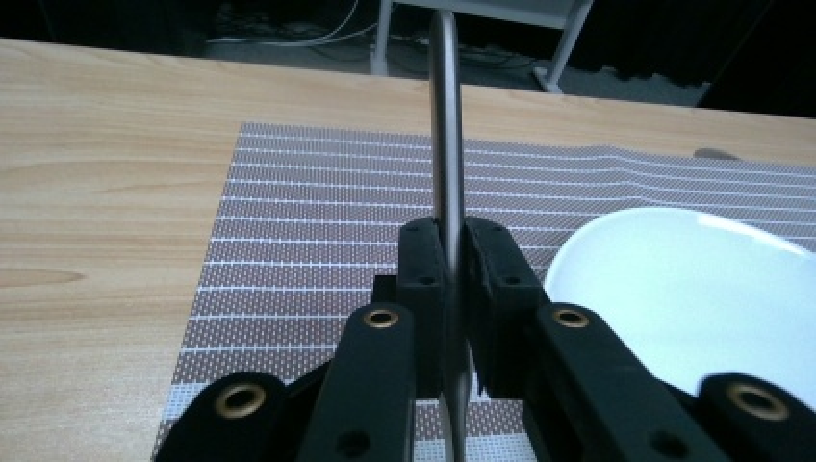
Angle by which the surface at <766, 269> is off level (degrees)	27
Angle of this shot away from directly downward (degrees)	44
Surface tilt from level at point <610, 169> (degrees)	2
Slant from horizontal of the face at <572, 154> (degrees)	0
